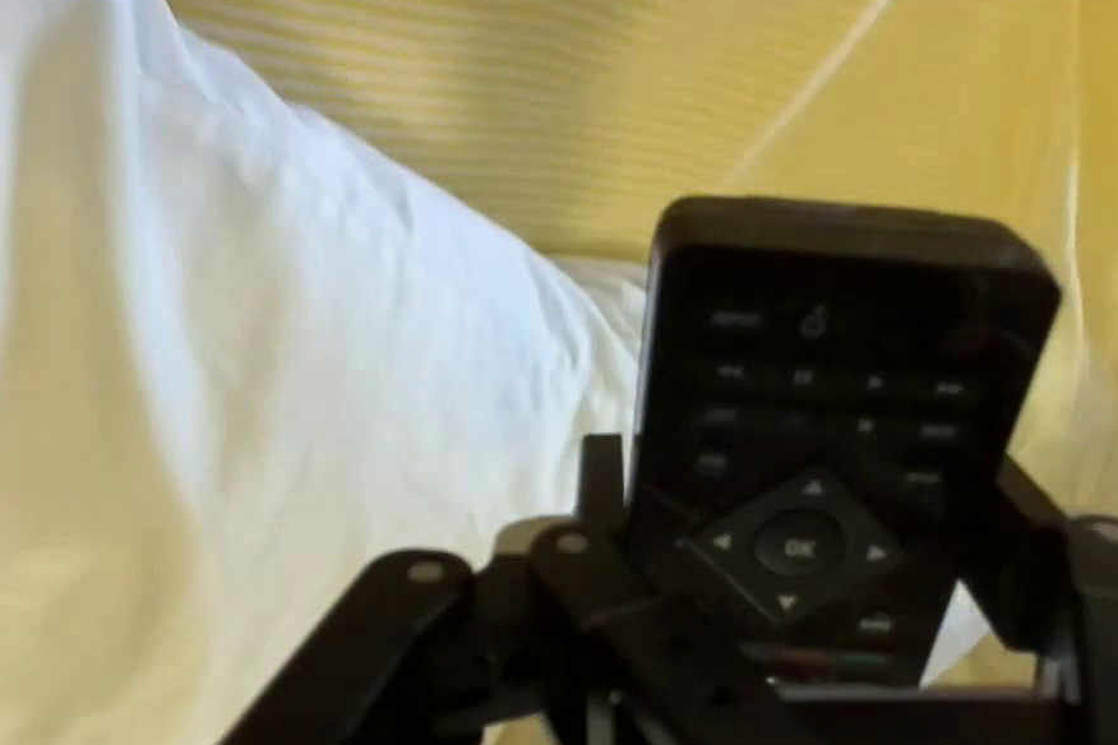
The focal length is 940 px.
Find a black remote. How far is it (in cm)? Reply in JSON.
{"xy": [846, 319], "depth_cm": 12.6}
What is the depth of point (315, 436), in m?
0.275
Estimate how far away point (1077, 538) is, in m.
0.123
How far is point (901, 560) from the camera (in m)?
0.144
